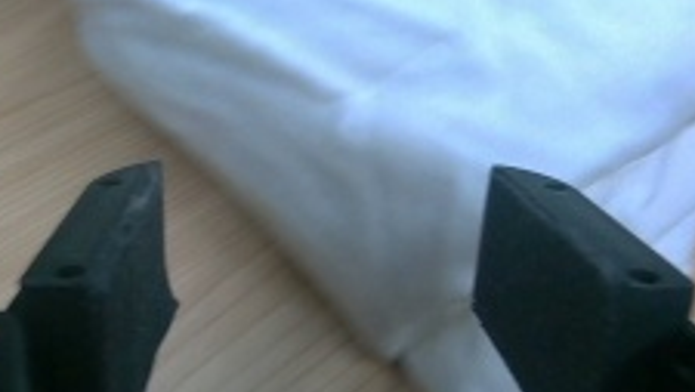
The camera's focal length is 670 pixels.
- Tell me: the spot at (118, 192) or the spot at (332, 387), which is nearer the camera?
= spot at (118, 192)
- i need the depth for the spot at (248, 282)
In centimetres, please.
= 19
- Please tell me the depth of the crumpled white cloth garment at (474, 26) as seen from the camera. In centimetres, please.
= 17
